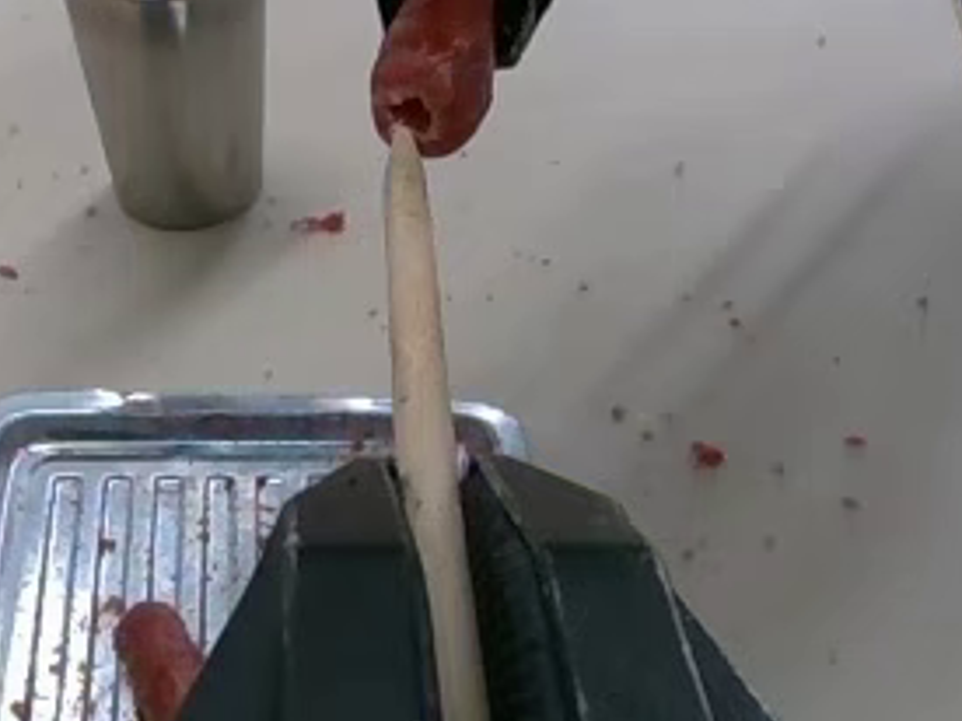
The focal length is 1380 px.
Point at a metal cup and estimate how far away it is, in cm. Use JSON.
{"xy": [176, 47], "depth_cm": 36.1}
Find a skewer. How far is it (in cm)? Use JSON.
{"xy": [421, 344], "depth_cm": 11.1}
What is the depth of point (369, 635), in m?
0.071
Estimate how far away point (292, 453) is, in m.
0.336
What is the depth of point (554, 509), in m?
0.083
